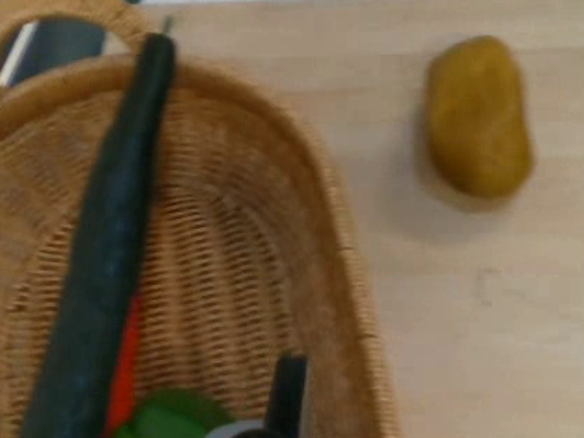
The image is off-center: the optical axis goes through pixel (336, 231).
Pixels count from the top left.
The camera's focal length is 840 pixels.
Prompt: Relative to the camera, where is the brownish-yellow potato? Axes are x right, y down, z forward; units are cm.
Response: (7.5, -4.5, 43.9)

